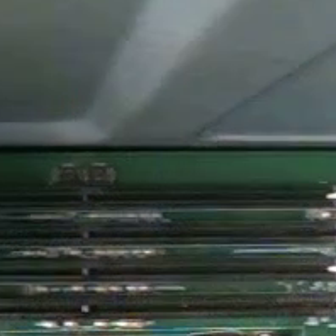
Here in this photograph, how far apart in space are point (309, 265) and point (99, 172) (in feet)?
0.212

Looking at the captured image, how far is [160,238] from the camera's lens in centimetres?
19.1

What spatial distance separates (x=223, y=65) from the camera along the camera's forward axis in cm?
12.2

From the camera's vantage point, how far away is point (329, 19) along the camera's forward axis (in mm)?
102

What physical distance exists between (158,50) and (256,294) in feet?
0.326

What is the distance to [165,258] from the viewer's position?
0.625ft

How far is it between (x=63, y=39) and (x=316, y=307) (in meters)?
0.118

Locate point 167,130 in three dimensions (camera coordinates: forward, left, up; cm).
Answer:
(17.0, 0.1, 0.9)

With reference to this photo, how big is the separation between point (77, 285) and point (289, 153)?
7.1 cm

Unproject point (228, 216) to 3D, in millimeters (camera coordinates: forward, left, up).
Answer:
(196, -16, -14)

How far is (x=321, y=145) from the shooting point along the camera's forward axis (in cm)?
20.4

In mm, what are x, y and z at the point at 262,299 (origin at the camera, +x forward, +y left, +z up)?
(195, -26, -37)

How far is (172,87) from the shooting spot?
135 millimetres

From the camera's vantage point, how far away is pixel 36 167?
0.187 m

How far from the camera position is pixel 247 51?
0.381 feet

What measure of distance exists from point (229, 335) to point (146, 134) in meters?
0.062

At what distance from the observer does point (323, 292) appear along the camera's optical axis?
198 mm

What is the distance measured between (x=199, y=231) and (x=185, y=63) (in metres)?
0.081
